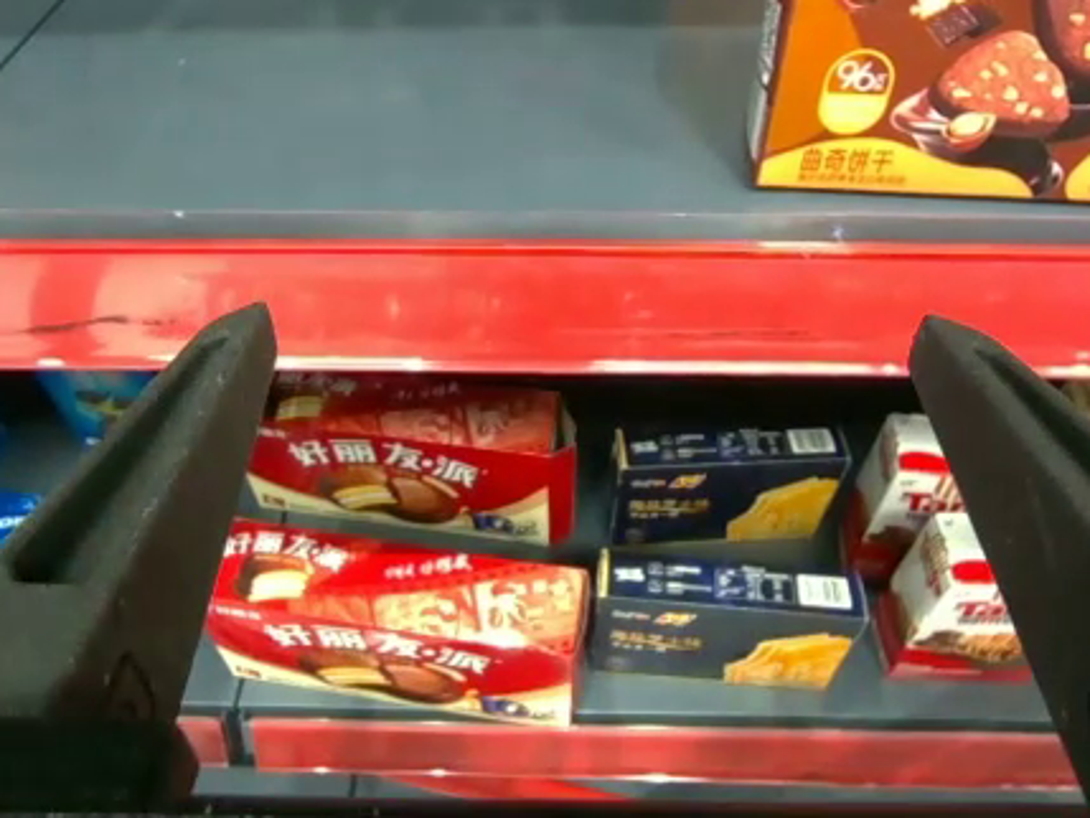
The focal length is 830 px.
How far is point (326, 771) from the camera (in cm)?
57.9
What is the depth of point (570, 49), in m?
0.325
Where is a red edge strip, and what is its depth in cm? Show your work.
Location: (491, 308)
Edge pixels: (619, 372), (620, 245)
Span in pixels = sqrt((620 - 619)^2 + (372 - 245)^2) = 127 px
Real span ≈ 4.1 cm
Distance = focal length * real span / span in pixels = 830 * 4.1 / 127 = 26.8 cm
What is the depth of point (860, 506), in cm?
58.9
